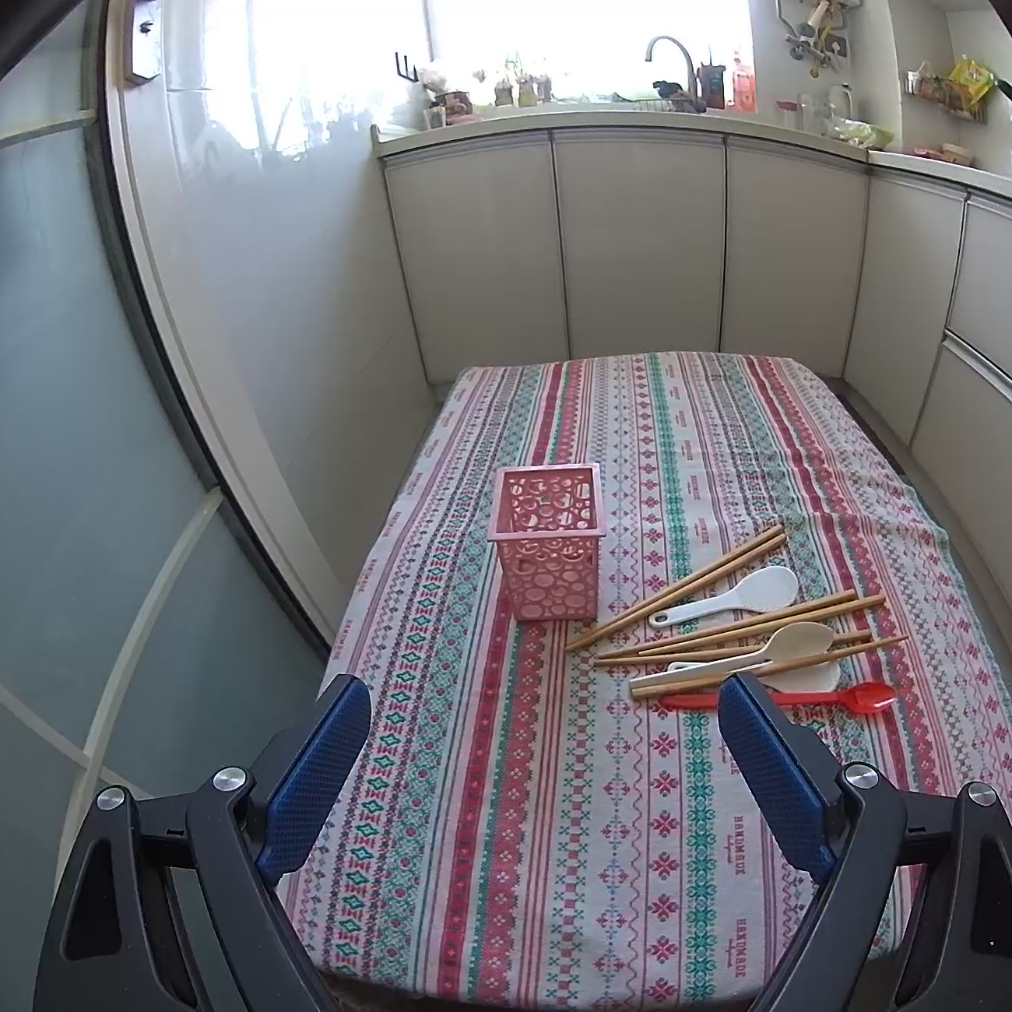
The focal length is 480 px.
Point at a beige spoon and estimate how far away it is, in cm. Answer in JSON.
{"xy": [770, 651], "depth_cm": 32.9}
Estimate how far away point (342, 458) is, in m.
0.812
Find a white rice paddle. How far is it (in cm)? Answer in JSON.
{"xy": [731, 596], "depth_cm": 38.5}
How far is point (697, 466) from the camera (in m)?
0.521
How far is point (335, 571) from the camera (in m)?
0.780
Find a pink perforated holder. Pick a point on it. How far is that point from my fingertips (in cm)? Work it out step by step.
Where the fingertips would meet: pixel (545, 671), depth: about 13.1 cm
Pink perforated holder: pixel (549, 549), depth: about 32.5 cm
Forward = object depth - fingertip depth = 32.5 - 13.1 = 19.4 cm
Right of the fingertips: about 0.3 cm
Down from the fingertips: about -3.3 cm
Distance = sqrt(forward^2 + right^2 + down^2) = sqrt(19.4^2 + 0.3^2 + (-3.3)^2) = 19.7 cm
